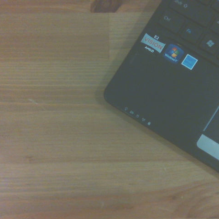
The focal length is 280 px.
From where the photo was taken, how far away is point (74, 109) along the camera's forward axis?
24.6 centimetres

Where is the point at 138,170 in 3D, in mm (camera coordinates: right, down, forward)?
(25, 52, 233)

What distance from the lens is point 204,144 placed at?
224 millimetres

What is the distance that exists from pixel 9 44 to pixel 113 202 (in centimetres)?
17.0

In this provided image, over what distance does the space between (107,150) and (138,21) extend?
12.2 cm

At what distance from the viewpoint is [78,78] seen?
251 millimetres

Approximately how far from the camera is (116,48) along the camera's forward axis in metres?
0.25

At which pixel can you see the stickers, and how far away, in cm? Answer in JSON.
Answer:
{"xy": [167, 49], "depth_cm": 23.6}

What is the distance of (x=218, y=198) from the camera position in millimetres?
226

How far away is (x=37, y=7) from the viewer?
26.4 cm

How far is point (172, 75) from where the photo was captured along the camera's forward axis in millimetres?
233

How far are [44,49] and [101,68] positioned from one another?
0.182 feet

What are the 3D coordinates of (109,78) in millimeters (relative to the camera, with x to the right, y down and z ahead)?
(0, -28, 249)

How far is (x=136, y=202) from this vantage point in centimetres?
22.9

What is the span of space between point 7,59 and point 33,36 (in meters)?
0.03
